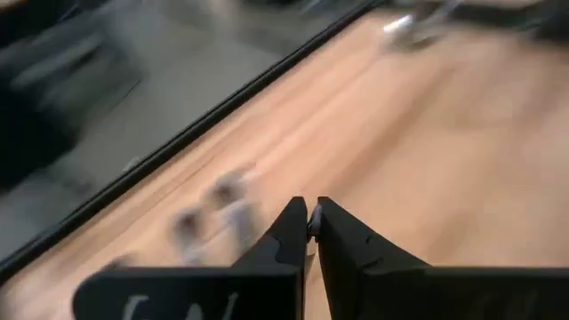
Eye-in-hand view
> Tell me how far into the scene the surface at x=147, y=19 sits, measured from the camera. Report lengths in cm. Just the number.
346.7
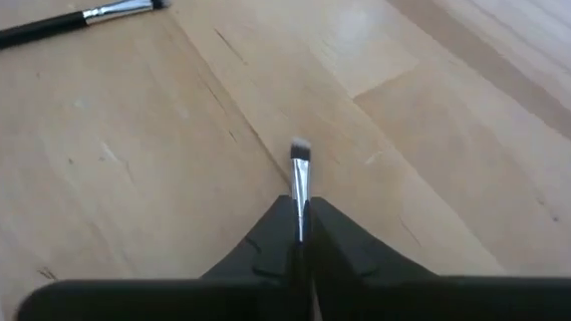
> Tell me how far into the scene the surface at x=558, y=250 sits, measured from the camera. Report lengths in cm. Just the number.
10.5
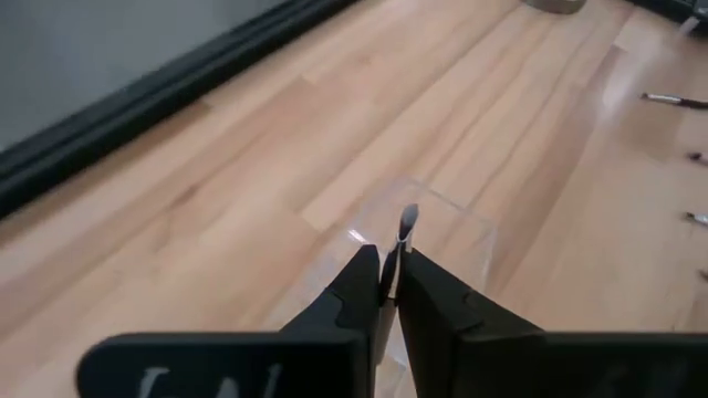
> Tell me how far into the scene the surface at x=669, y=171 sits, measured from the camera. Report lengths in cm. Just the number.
31.0
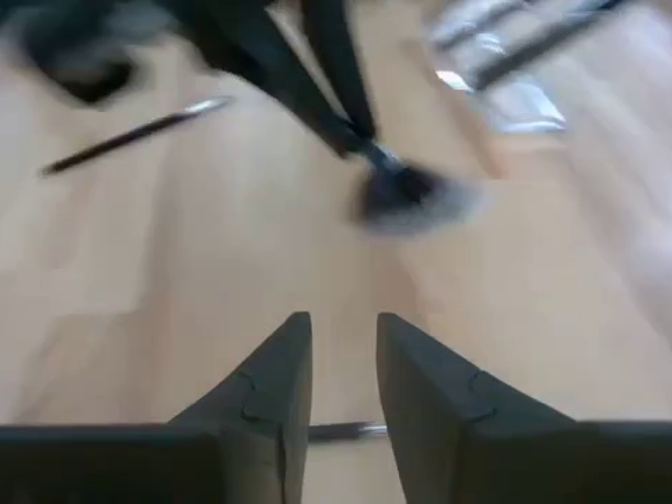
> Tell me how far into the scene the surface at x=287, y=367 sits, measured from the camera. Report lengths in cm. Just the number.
7.4
